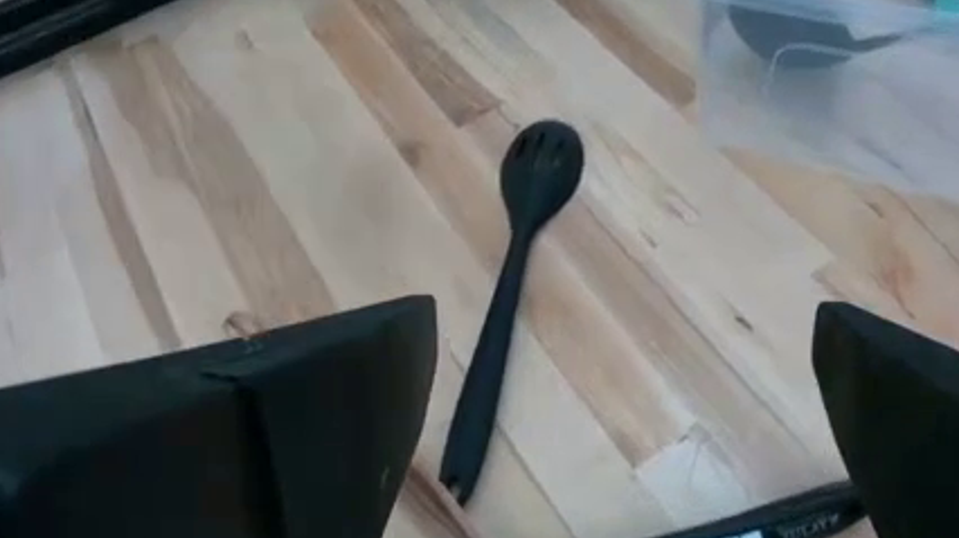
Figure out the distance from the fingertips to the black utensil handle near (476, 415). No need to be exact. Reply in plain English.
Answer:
Measured from the fingertips, the black utensil handle near (476, 415) is 31 centimeters away.
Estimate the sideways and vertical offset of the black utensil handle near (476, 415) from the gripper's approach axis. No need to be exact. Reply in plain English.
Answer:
In the gripper's frame, pointing the fingers straight at the black utensil handle near (476, 415) calls for a shift of 6 centimeters to the left and 19 centimeters down.
